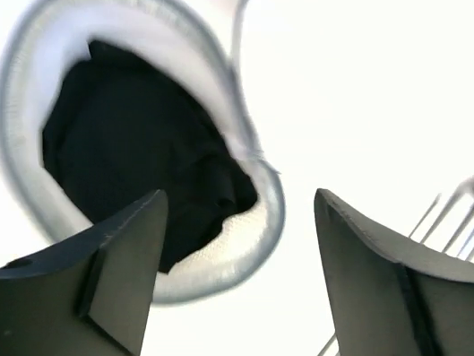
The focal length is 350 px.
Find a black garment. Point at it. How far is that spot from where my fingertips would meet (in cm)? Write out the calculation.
Where the fingertips would meet: at (238, 199), depth ≈ 14.9 cm
Black garment: at (125, 133), depth ≈ 28.8 cm
Forward = object depth − fingertip depth = 28.8 − 14.9 = 13.9 cm
Right of the fingertips ≈ -9.2 cm
Down from the fingertips ≈ -3.6 cm
Straight-line distance = √(forward² + right² + down²) = √(13.9² + (-9.2)² + (-3.6)²) = 17.1 cm
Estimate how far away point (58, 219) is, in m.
0.290
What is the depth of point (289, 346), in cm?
34.5
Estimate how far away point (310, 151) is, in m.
0.346
